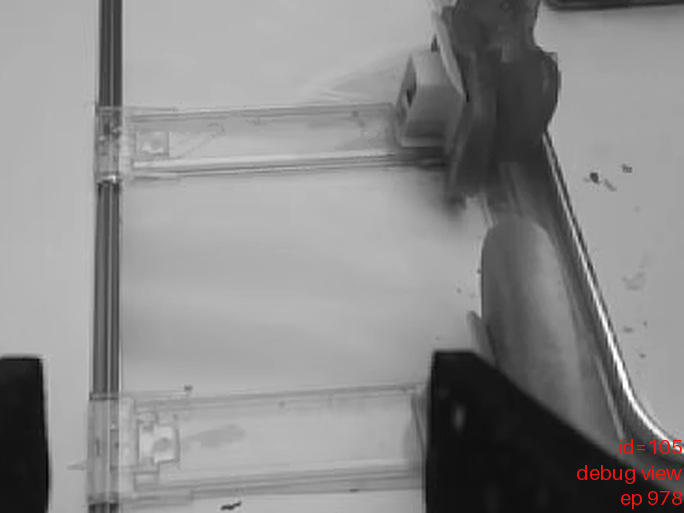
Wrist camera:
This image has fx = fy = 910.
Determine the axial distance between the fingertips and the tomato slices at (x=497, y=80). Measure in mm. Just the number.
254
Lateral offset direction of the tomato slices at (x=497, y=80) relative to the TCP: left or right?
right
